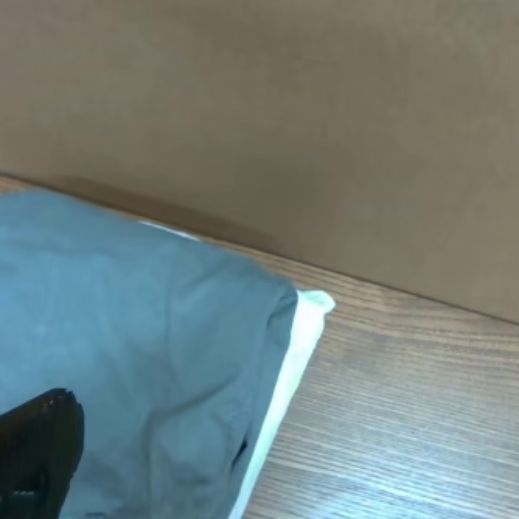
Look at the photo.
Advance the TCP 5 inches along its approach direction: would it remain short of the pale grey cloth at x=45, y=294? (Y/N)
Y
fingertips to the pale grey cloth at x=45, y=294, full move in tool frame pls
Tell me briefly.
Move 6.8 inches left, 3.7 inches down and 7.6 inches forward.
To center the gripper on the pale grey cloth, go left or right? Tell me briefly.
I'm going with left.
